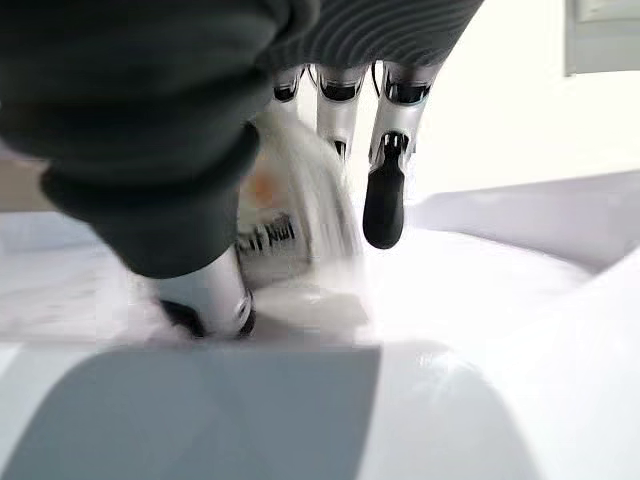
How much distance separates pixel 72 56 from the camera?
3.3 centimetres

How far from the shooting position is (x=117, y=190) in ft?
0.148

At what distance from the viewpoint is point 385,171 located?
0.105m

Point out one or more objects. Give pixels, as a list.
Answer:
- pack (285,215)
